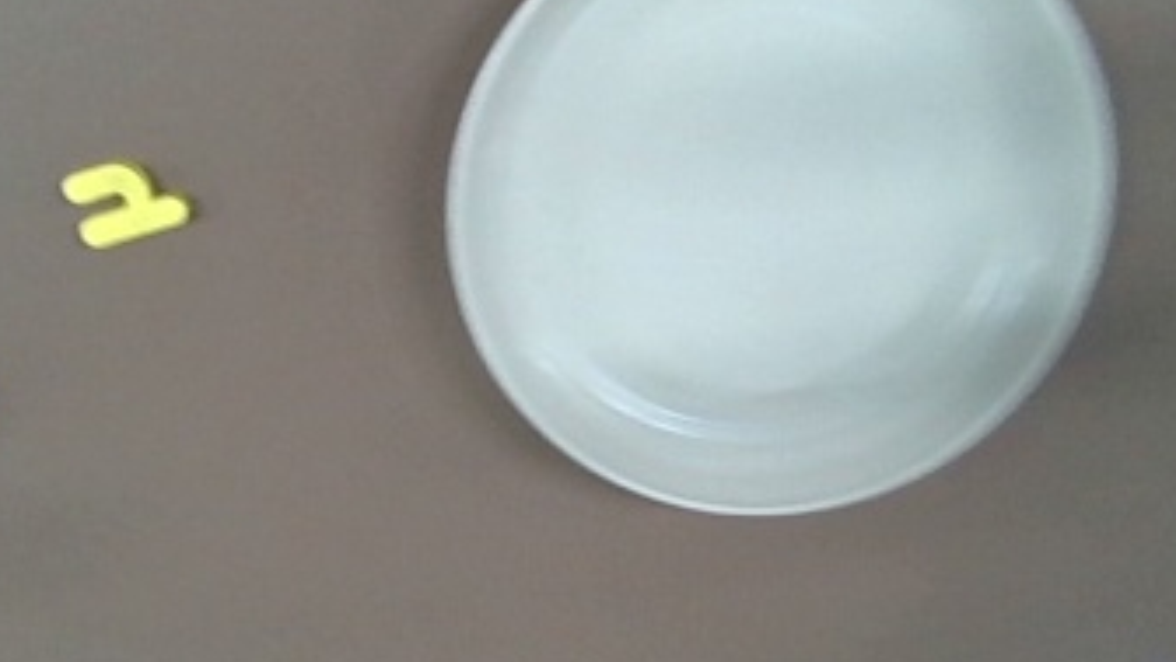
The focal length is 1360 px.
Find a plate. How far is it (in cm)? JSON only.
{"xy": [782, 187], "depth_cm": 42.3}
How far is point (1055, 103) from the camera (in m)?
0.404
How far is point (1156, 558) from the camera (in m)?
0.476
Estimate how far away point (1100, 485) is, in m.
0.465
